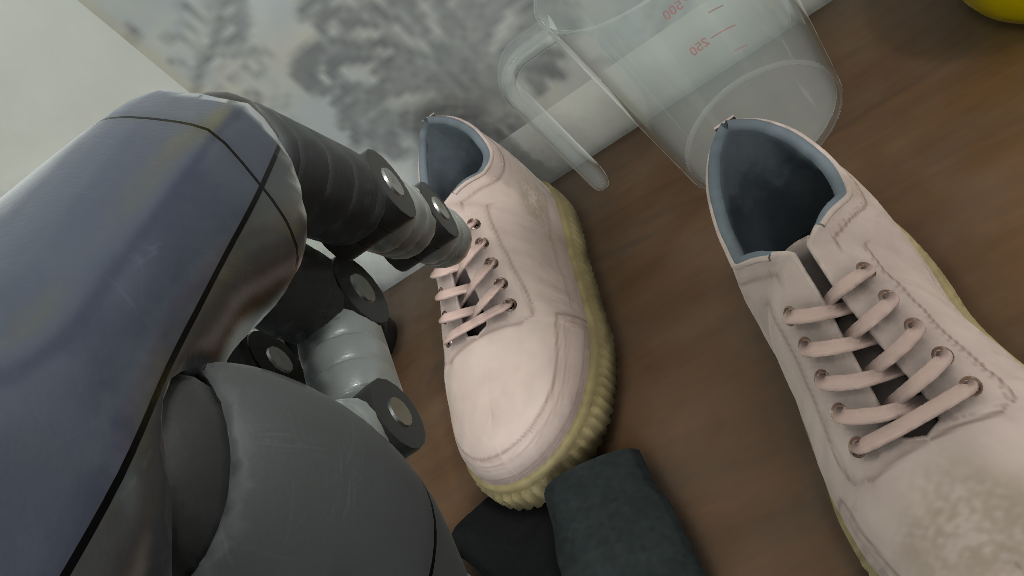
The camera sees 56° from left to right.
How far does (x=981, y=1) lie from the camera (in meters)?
0.490

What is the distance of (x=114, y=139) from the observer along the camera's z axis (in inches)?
4.64

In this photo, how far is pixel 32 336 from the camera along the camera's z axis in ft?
0.277

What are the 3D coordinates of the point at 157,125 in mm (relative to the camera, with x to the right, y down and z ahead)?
(-45, -20, 122)

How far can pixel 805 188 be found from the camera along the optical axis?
455 mm

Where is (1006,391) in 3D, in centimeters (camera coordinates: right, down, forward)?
(16.8, 3.5, 33.1)

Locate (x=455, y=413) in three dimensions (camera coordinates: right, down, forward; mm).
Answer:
(-30, 67, 521)

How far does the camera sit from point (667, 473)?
0.473 m

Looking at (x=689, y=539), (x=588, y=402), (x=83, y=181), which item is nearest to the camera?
(x=83, y=181)

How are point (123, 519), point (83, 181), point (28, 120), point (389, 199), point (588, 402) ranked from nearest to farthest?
point (123, 519)
point (83, 181)
point (389, 199)
point (588, 402)
point (28, 120)

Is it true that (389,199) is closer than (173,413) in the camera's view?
No

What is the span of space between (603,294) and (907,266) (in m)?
0.223

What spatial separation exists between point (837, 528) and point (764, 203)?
15.1 centimetres

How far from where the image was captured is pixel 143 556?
82 mm

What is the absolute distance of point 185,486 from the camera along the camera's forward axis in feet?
0.303

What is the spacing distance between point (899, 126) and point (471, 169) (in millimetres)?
265

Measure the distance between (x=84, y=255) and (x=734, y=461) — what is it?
0.395 metres

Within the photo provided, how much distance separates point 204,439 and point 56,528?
0.020m

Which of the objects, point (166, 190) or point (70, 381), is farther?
point (166, 190)

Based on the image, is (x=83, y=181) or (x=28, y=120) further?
(x=28, y=120)

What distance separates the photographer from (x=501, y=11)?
0.586 metres

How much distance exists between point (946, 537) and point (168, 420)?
293mm

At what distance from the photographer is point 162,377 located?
94mm
